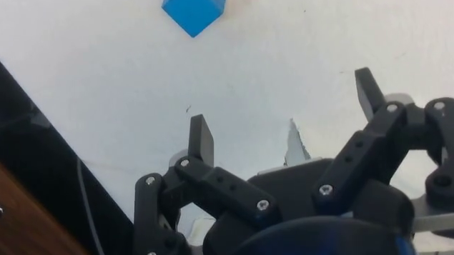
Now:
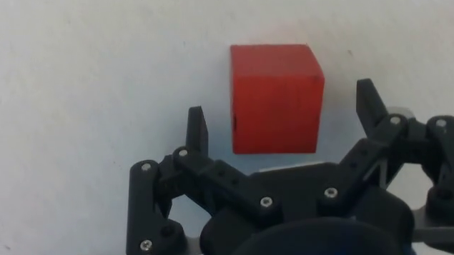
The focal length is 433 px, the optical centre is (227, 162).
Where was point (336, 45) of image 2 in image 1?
out of view
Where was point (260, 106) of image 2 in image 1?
out of view
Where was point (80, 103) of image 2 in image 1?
out of view
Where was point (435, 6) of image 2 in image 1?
out of view
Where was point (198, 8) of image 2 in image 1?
out of view
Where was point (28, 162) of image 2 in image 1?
out of view
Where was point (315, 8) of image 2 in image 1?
out of view
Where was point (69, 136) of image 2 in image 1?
out of view
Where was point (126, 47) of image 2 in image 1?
out of view
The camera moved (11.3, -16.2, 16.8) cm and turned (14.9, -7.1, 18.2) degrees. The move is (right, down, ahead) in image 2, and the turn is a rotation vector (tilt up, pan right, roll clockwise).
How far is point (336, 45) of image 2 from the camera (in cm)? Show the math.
Match in image 1: out of view, so can't triangulate
Depth by eye ≈ 27.3 cm
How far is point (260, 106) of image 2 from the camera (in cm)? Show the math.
Match in image 1: out of view, so can't triangulate
Depth by eye ≈ 23.8 cm
